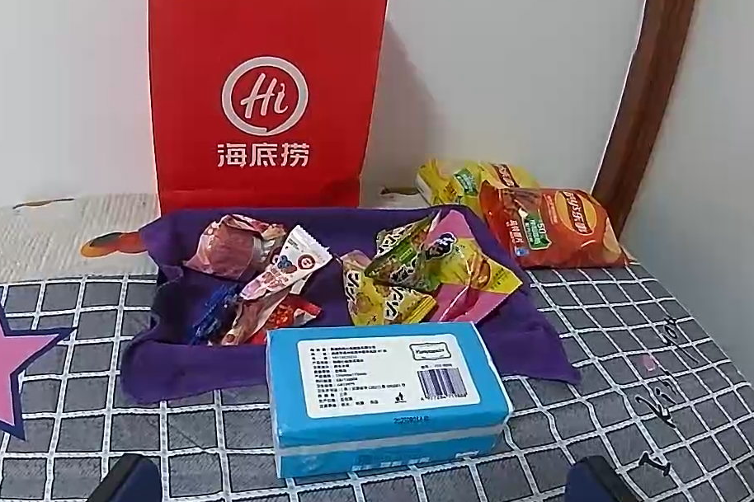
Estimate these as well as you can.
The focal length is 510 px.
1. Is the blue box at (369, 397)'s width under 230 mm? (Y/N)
Y
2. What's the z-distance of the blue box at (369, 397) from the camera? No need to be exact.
0.32 m
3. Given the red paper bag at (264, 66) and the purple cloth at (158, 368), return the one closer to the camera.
the purple cloth
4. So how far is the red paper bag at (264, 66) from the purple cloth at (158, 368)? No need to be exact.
0.29 m
